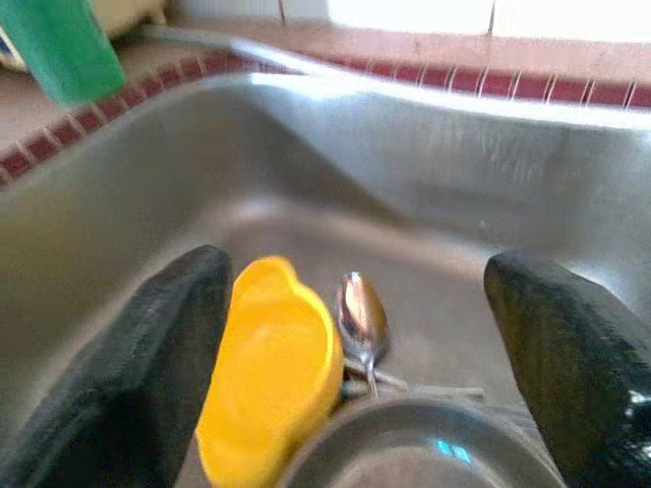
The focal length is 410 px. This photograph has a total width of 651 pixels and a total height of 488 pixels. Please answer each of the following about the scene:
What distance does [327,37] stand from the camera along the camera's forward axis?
1.095ft

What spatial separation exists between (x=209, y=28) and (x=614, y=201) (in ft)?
1.19

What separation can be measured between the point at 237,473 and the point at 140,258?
20.8cm

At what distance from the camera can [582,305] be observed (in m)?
0.07

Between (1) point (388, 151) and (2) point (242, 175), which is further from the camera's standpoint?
(2) point (242, 175)

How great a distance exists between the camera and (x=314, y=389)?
0.749ft

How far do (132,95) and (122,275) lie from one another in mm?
146

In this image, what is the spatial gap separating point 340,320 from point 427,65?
0.635 feet

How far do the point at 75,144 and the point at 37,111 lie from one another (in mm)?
56

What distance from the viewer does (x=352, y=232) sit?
0.37 meters

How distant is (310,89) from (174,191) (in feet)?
0.51

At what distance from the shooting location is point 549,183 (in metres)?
0.25

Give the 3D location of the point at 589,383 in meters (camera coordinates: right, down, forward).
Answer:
(0.041, 0.023, 0.063)

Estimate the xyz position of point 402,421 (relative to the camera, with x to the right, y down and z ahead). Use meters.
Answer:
(0.046, 0.110, 0.244)

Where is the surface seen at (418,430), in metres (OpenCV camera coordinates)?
(0.056, 0.117, 0.247)

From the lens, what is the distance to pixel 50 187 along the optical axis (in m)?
0.28

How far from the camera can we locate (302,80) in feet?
0.99

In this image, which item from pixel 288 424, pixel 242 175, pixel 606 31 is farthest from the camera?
pixel 242 175

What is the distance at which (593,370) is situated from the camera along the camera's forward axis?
0.06 metres

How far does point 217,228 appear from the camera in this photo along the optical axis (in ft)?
1.30

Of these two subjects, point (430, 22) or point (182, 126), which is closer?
point (430, 22)

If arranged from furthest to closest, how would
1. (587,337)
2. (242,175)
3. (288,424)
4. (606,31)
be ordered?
(242,175) → (606,31) → (288,424) → (587,337)

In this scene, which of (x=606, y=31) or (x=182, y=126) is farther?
(x=182, y=126)
